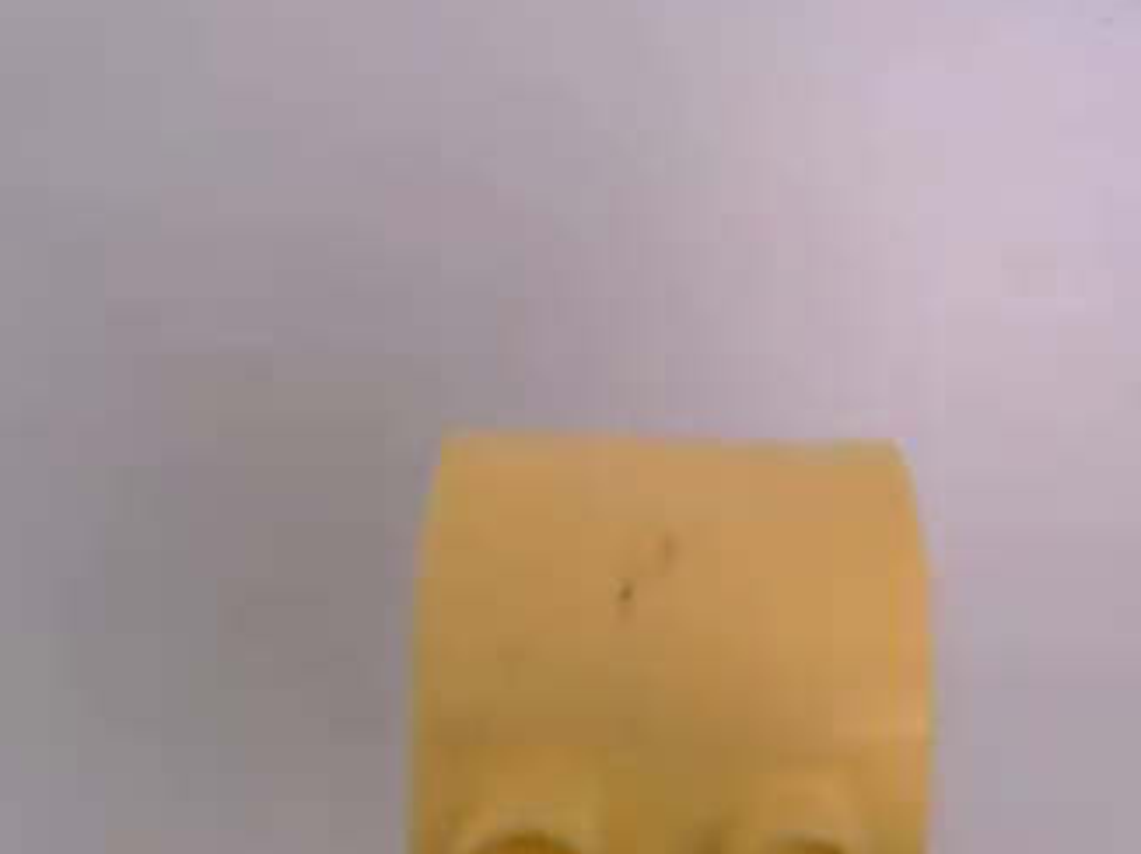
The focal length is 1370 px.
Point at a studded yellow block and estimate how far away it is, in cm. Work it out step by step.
Position in the image: (666, 813)
Endpoints: (410, 818), (921, 831)
Span in pixels = sqrt((921 - 410)^2 + (831 - 818)^2) = 511 px
True span: about 3.1 cm
Distance from the camera = focal length * true span / span in pixels = 1370 * 3.1 / 511 = 8.3 cm
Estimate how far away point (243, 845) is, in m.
0.24
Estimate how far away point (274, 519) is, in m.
0.23
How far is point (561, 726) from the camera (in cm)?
8.1
